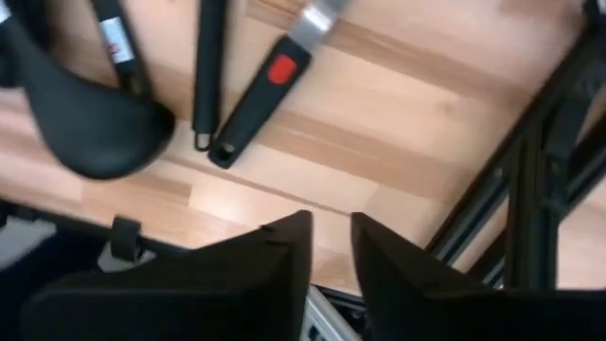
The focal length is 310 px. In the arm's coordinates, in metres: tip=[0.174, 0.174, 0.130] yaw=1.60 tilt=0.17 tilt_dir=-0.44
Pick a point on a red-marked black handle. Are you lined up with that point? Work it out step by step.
Red-marked black handle: pixel (260, 98)
Going straight down, the gripper lands at: (333, 102)
Error right in the picture ~ -0.052 m
Error up in the picture ~ 0.008 m
Picture right, in the arm's axes = (cos(yaw), sin(yaw)) = (cos(1.60), sin(1.60)) = (-0.029, 1.000)
Picture up, in the arm's axes = (-sin(yaw), cos(yaw)) = (-1.000, -0.029)
Move = error right * picture right + error up * picture up = -0.052 * (-0.029, 1.000) + 0.008 * (-1.000, -0.029) = (-0.006, -0.052) m
Target = tip + move = (0.174, 0.174) + (-0.006, -0.052) = (0.168, 0.122) m
Distance to move = sqrt((-0.006)**2 + (-0.052)**2) = 0.052 m
Lined up (within 0.02 m)? 0.052 >= 0.02, so no
